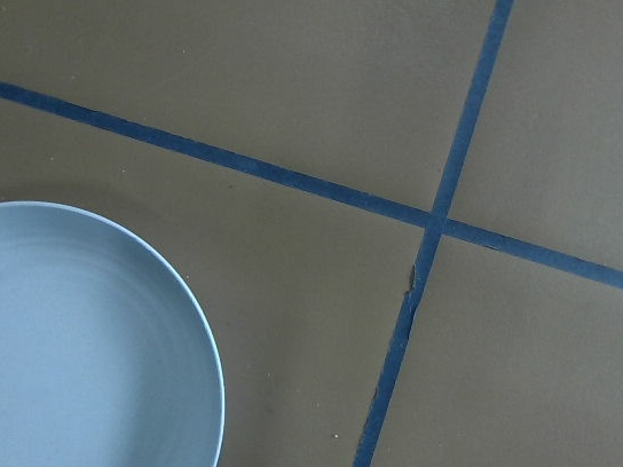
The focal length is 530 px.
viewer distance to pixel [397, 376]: 12.8 inches
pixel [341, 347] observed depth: 12.9 inches
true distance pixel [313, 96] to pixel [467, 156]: 4.1 inches
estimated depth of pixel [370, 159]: 13.0 inches
